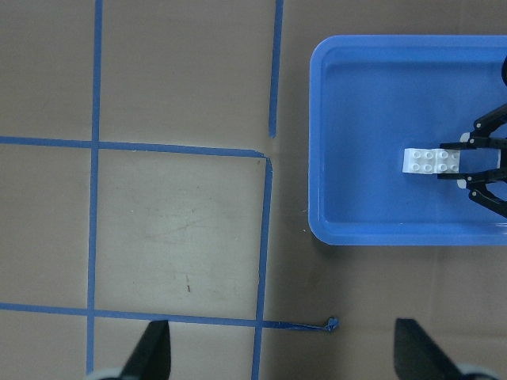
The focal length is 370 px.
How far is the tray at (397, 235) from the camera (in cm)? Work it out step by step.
Actual span ≈ 26.4 cm
Opposite edges: (407, 35), (407, 245)
Span in the image = 245 − 35 = 210 px
Distance from the camera = focal length × actual span ÷ span in the image = 370 × 26.4 ÷ 210 = 46.5 cm
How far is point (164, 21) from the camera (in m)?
0.49
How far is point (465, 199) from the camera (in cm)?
49.9
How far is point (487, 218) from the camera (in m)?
0.50
